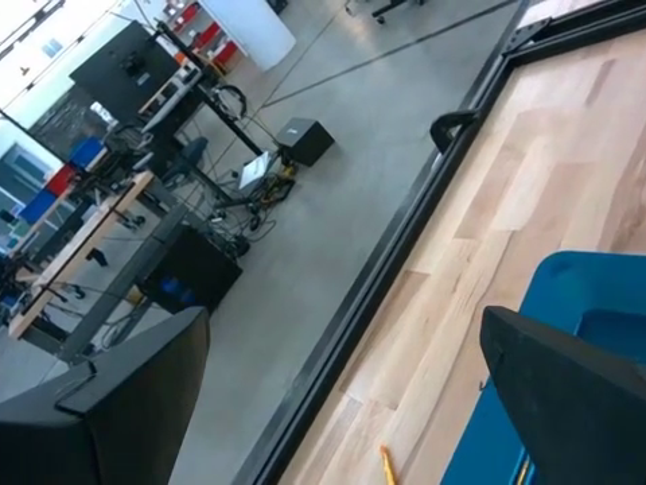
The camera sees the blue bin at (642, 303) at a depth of 33.1 centimeters.
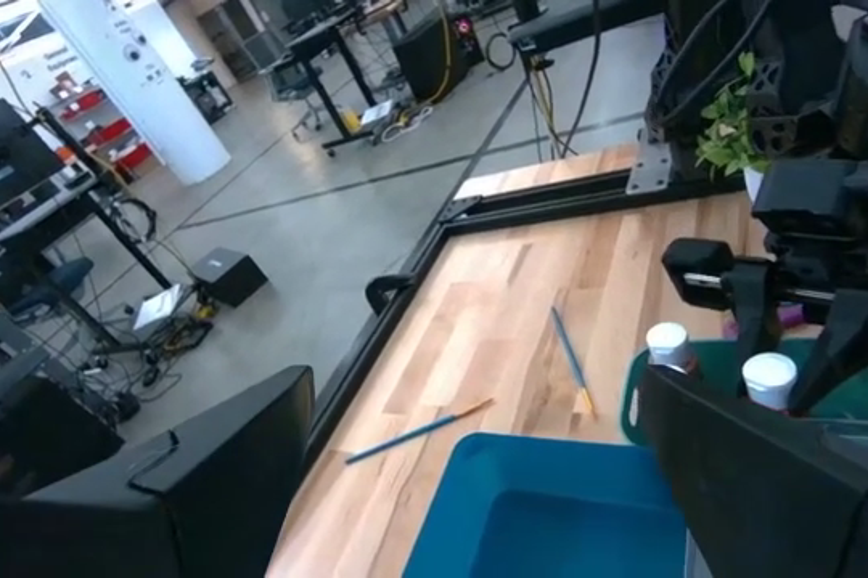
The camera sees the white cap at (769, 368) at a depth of 30.1 centimeters.
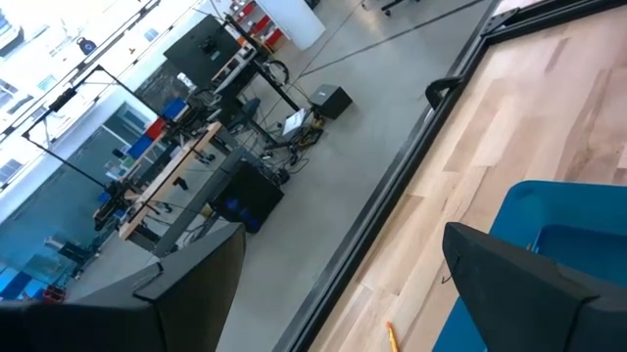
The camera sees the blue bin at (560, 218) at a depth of 34.0 centimeters.
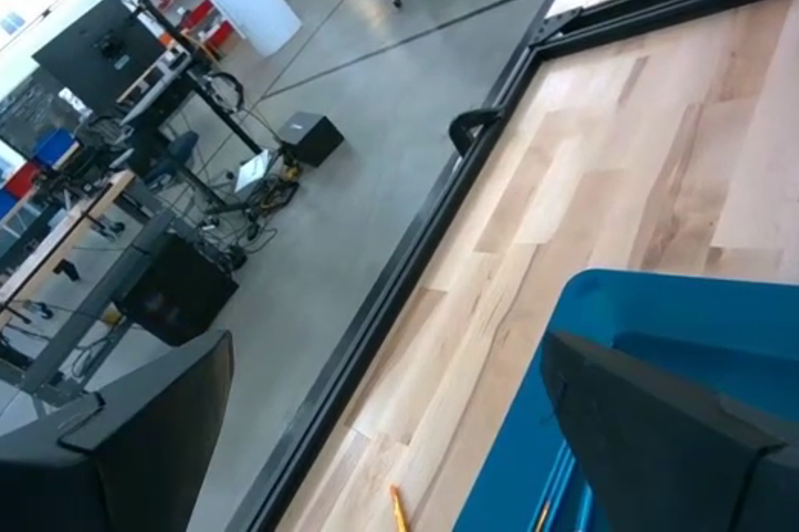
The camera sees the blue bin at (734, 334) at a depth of 31.7 centimeters.
